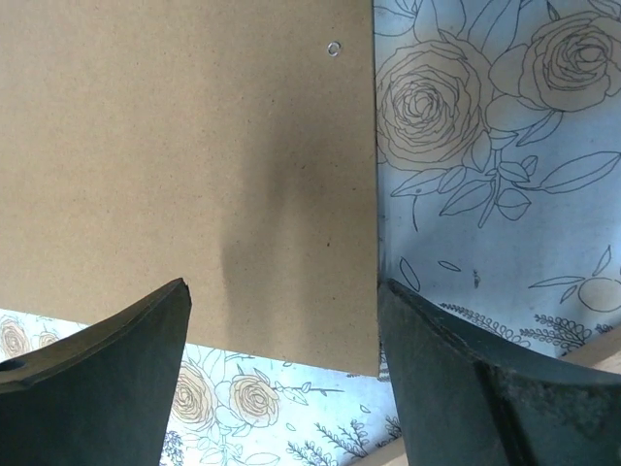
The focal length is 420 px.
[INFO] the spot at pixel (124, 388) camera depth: 88 mm
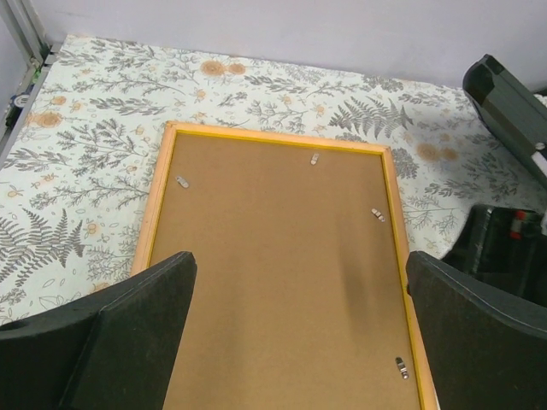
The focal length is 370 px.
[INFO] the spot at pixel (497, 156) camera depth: 605 mm
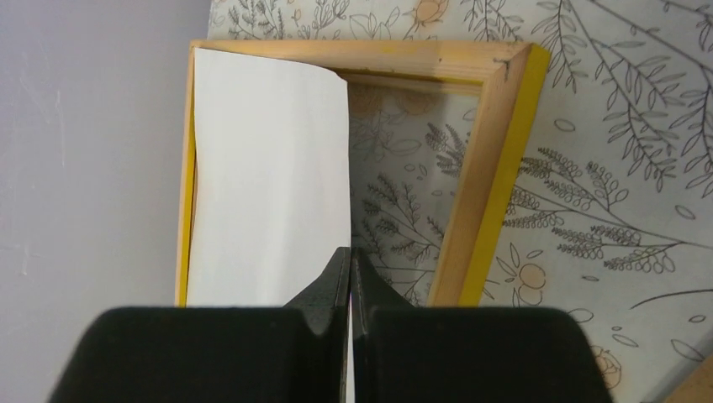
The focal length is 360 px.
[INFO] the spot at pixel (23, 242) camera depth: 379 mm
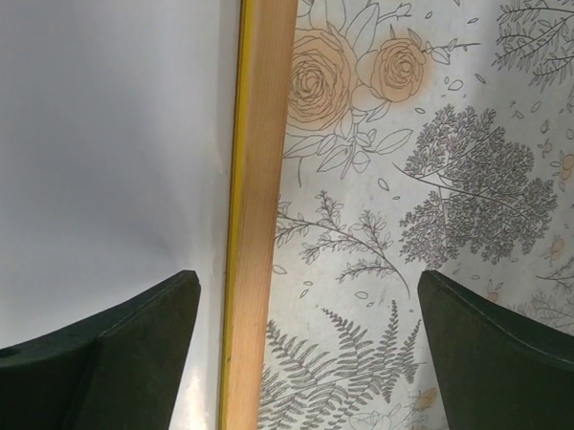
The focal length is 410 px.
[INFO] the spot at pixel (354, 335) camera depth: 218 mm
